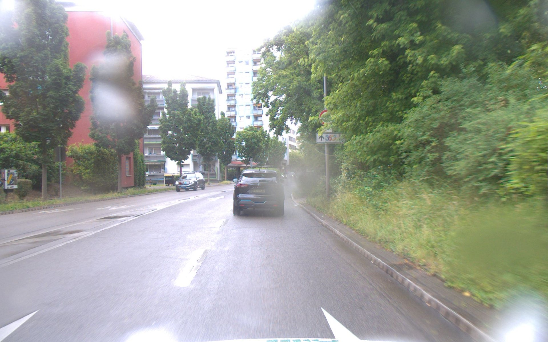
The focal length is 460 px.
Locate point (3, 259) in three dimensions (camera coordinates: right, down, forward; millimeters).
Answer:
(-5056, 1599, 8474)

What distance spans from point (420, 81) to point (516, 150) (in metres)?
8.30

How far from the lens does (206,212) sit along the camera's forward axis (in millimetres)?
18653

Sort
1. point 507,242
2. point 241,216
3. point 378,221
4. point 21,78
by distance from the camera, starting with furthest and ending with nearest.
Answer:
point 21,78, point 241,216, point 378,221, point 507,242

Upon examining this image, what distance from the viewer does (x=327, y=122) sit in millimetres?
15922

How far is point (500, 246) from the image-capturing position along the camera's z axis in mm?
5836

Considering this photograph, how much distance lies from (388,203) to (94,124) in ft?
93.7

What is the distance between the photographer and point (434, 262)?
21.8 feet

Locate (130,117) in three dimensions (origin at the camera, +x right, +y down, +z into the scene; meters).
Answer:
(-10.63, -3.49, 33.06)

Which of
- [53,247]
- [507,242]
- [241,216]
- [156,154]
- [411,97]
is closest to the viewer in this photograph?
[507,242]

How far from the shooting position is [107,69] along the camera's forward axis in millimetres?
34257

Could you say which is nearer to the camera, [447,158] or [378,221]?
[447,158]

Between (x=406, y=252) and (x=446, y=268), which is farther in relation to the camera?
(x=406, y=252)

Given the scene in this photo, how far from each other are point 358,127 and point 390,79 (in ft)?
5.60

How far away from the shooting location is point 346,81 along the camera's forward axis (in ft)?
46.2

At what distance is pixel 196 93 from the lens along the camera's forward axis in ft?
242

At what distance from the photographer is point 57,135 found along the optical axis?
80.0 feet

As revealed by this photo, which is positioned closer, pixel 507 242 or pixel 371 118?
pixel 507 242

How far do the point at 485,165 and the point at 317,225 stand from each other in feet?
22.4

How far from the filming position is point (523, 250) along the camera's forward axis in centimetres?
478

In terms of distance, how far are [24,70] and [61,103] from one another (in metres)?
2.28

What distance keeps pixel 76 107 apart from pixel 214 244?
19.4 m

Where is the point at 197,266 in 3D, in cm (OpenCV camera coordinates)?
(-135, 157, 774)
